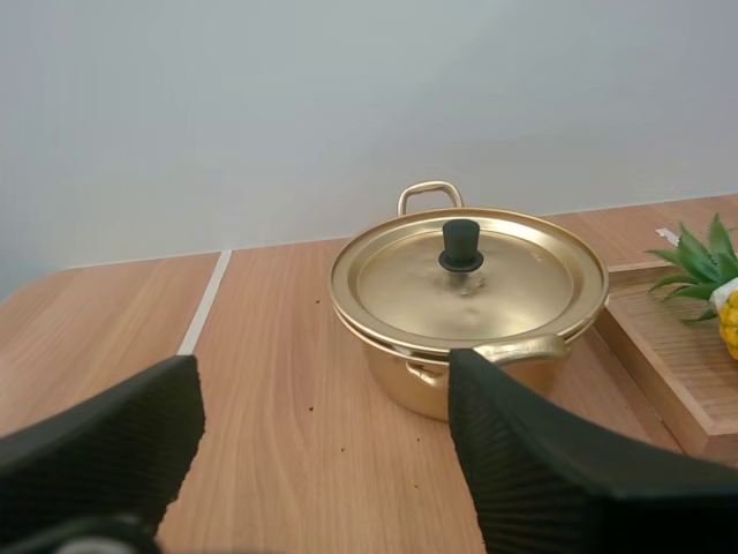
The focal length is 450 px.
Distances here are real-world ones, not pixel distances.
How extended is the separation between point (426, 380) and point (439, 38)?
0.311 m

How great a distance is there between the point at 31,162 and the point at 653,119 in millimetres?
616

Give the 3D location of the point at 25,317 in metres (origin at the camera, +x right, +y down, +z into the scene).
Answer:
(-0.334, 0.040, 0.422)

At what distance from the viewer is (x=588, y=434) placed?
69 mm

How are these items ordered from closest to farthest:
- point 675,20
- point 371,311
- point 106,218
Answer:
1. point 371,311
2. point 675,20
3. point 106,218

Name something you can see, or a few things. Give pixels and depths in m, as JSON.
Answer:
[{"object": "pot", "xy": [467, 301], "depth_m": 0.255}]

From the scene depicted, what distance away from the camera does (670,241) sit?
42.7 cm

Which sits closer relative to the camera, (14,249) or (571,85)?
(571,85)

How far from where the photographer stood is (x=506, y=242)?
1.020ft

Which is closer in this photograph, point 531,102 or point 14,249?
point 531,102

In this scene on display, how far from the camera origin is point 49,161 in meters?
0.435

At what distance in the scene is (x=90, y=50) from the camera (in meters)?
0.386

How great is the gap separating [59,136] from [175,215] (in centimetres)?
12.4

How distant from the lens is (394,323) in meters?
0.251

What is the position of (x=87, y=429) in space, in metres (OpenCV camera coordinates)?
(-0.050, 0.026, 0.076)

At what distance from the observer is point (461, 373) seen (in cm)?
10.4

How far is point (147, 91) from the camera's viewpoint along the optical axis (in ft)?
1.333

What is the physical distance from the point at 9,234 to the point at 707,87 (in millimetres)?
727
